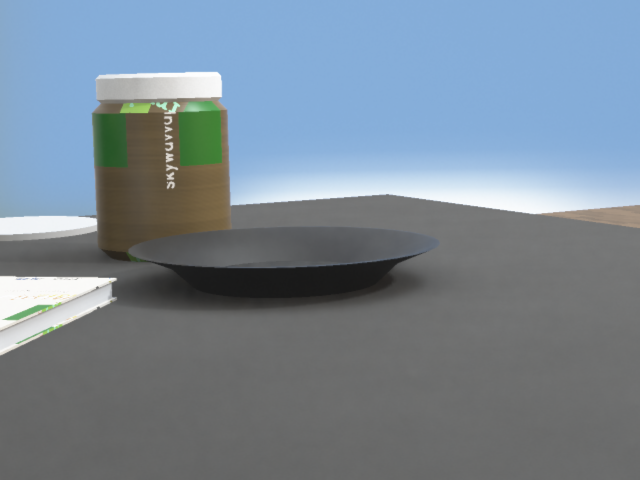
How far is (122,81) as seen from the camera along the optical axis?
2.038ft

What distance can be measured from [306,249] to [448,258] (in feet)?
0.247

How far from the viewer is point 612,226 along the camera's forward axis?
0.741m

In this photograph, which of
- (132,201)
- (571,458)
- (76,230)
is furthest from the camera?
(76,230)

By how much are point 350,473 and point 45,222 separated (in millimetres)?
555

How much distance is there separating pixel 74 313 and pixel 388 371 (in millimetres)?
157

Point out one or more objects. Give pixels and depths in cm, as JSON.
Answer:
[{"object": "plate", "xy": [283, 254], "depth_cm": 60.3}]

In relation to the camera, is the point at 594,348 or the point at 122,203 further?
the point at 122,203

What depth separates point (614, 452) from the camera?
29.3 cm

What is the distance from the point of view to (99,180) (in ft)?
2.096

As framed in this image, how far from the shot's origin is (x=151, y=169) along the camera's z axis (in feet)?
2.037

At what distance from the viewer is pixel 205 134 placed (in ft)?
2.067

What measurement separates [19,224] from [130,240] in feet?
0.624

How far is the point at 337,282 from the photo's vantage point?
1.691ft

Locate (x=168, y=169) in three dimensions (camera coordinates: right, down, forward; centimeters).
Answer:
(-7.8, -3.6, 62.2)

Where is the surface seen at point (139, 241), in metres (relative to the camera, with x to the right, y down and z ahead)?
(-0.094, 0.001, 0.627)

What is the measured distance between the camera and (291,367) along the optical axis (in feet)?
1.277

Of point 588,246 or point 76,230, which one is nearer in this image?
point 588,246
